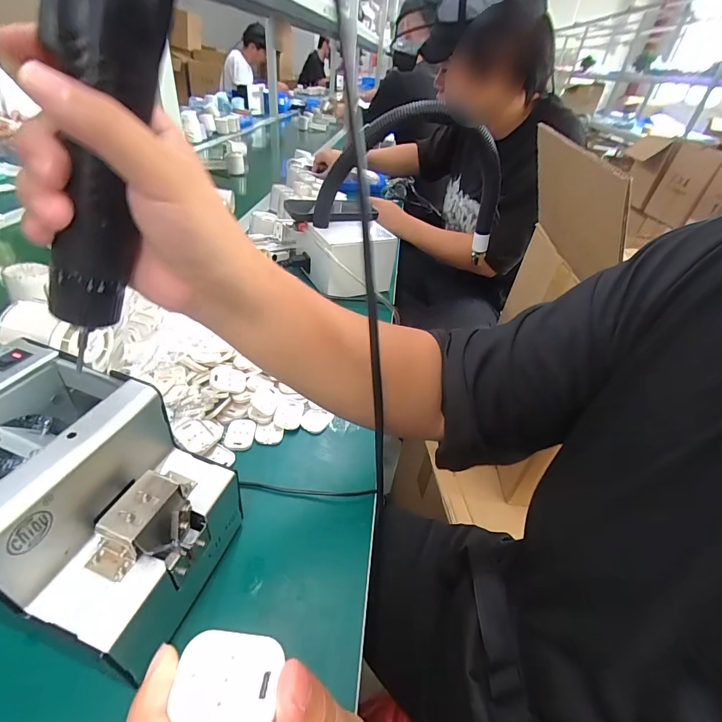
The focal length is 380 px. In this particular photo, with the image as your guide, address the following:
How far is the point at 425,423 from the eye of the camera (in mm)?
326

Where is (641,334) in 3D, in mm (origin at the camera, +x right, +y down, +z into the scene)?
(161, -15, 218)

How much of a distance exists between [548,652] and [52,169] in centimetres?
36.7

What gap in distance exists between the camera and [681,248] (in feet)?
0.721

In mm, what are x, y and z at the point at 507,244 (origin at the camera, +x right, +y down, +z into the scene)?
(301, -240, 780)

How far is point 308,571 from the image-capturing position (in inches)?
13.75

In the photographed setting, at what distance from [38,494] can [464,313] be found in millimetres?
915

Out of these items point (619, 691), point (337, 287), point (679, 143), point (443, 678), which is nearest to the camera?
point (619, 691)

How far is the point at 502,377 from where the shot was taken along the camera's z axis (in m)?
0.275

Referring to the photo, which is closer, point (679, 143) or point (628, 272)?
point (628, 272)

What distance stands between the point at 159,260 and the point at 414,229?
0.749 m

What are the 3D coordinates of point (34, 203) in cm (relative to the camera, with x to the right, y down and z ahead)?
(-14.4, -6.9, 16.7)

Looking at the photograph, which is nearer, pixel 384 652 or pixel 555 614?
pixel 555 614

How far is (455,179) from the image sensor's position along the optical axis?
958 mm

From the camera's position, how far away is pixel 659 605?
0.589ft

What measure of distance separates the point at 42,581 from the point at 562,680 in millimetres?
302

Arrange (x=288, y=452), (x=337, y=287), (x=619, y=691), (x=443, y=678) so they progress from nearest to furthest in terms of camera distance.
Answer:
(x=619, y=691) → (x=288, y=452) → (x=443, y=678) → (x=337, y=287)

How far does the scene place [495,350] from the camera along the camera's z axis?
283mm

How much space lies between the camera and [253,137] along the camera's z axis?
1983mm

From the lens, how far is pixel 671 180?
2.015 m

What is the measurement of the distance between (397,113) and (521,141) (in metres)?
0.372

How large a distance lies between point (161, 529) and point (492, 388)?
24.6 centimetres

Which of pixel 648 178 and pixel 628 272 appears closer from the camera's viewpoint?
pixel 628 272
